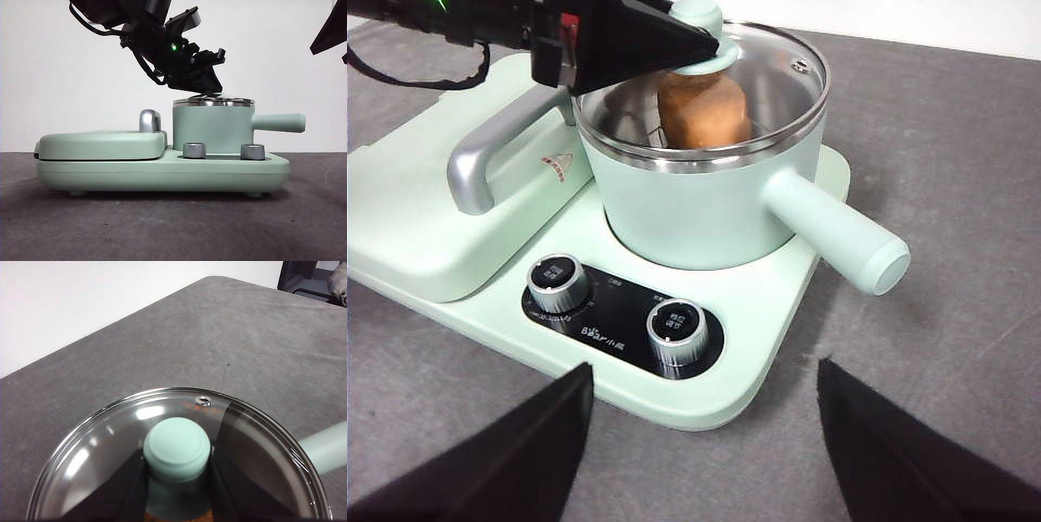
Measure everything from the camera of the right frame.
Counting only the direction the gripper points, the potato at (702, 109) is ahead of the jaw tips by 20.7cm.
